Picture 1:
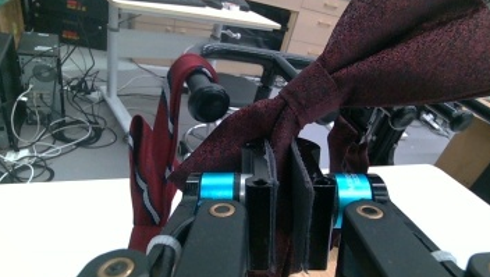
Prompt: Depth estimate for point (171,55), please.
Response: ~69.4 in

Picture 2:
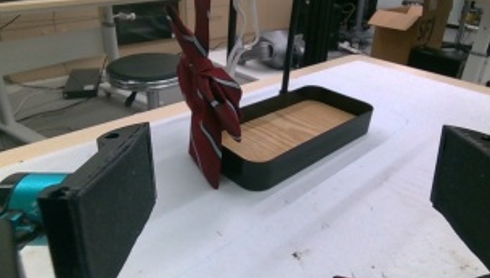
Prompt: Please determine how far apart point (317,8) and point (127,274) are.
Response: ~60.1 in

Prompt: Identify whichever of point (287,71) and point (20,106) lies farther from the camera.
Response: point (20,106)

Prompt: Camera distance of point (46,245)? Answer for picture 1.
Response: ~9.4 in

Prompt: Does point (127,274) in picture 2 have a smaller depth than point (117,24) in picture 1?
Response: yes

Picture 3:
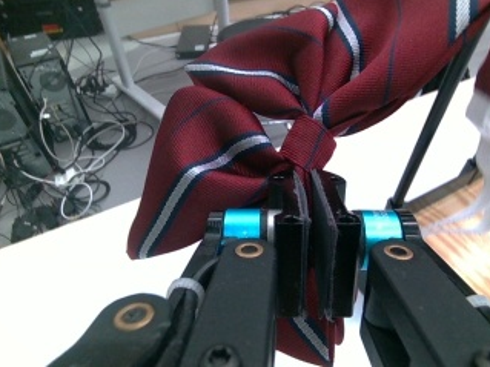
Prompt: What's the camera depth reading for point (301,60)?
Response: ~4.5 in

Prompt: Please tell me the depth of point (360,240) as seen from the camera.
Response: ~3.0 in

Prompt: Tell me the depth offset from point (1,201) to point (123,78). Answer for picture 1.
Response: ~71.4 in

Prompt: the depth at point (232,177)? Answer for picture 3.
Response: ~4.2 in

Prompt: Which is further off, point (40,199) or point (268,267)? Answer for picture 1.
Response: point (40,199)

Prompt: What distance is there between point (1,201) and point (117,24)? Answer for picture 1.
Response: ~55.2 in

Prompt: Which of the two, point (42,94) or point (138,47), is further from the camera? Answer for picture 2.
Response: point (138,47)

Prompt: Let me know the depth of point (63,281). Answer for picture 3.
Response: ~9.9 in

